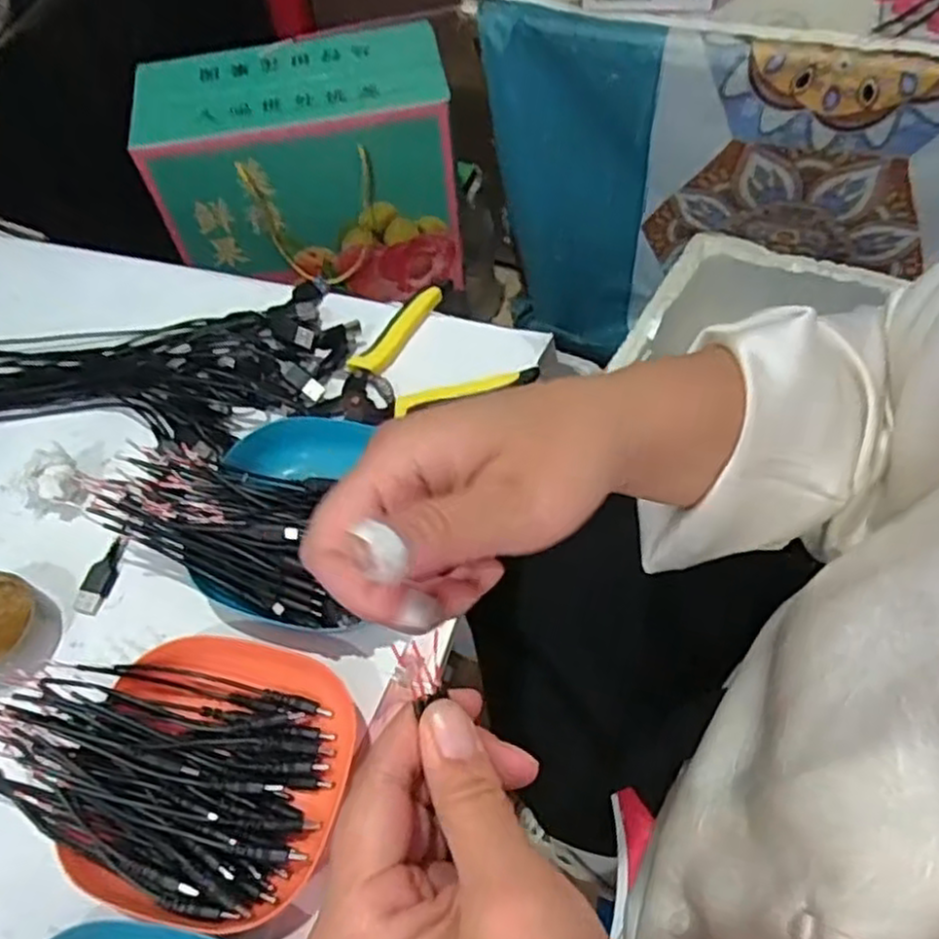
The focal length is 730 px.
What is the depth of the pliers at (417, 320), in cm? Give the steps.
Edges: (415, 293), (512, 386)
Physical size across the line of sight: about 9.5 cm
Size in the image = sqrt((512 - 415)^2 + (386 - 293)^2) = 134 px
Distance from the camera = focal length * physical size / size in the image = 730 * 9.5 / 134 = 51.8 cm
